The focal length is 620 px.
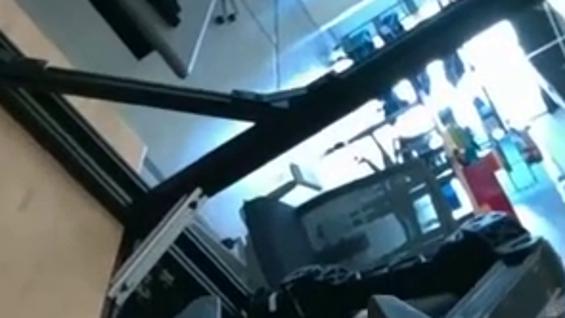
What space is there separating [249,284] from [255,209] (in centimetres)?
164.0

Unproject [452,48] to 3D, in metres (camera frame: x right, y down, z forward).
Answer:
(0.157, -0.101, 0.600)

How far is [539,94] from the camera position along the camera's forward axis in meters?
5.503

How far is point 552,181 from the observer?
532.1 centimetres

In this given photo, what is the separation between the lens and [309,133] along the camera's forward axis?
649 millimetres

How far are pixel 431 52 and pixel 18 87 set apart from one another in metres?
0.414

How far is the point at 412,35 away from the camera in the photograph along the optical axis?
600 mm

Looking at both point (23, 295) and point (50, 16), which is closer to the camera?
point (23, 295)

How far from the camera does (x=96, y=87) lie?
0.625m

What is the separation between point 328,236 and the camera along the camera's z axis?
2.842m

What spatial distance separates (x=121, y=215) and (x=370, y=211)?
2379 millimetres

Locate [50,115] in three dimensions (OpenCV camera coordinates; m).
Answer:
(-0.256, -0.047, 0.672)

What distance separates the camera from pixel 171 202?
2.295 feet

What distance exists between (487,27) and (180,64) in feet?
1.641

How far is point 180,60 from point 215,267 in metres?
0.330

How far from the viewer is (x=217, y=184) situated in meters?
0.690

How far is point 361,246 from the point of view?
2.944m

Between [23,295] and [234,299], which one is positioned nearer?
[23,295]

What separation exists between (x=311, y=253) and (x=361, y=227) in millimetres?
356

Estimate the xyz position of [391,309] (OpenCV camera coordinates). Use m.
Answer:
(0.017, 0.024, 0.099)
